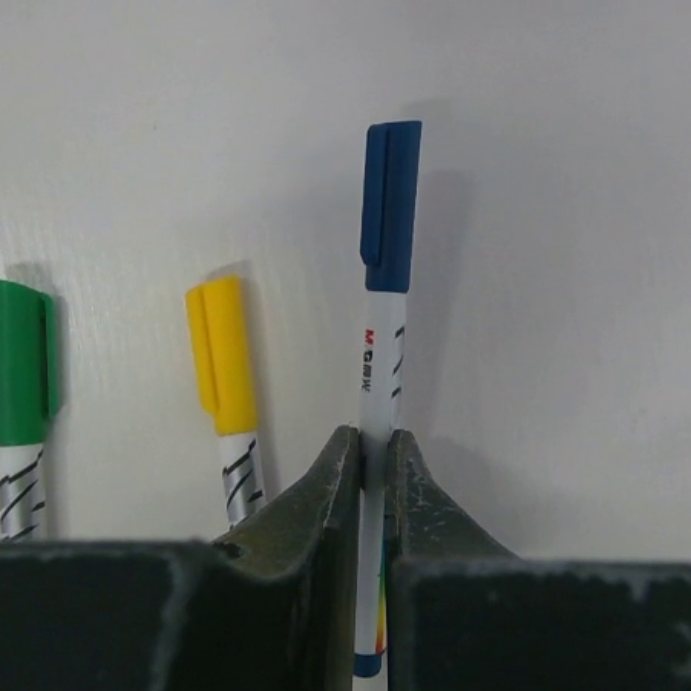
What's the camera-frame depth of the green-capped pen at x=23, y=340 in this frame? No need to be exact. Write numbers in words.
Fifteen centimetres
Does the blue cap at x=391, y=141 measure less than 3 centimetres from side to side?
Yep
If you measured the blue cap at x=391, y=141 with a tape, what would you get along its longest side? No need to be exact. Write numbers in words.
Four centimetres
